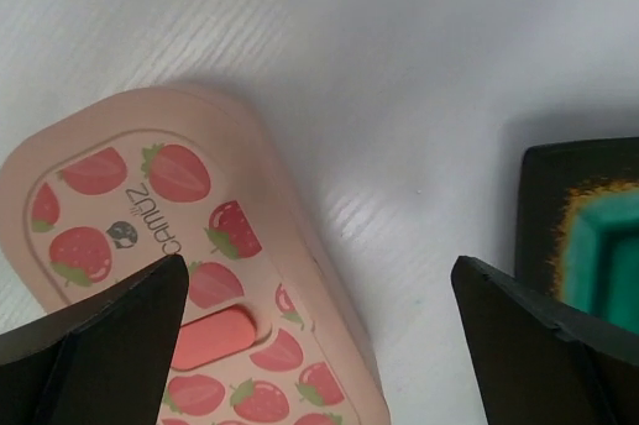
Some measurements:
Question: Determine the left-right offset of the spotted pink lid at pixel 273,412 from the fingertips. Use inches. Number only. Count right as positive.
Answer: -0.8

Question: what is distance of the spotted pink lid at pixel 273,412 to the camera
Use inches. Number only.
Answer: 7.8

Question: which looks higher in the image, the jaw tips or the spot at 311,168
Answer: the spot at 311,168

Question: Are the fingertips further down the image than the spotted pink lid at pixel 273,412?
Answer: no

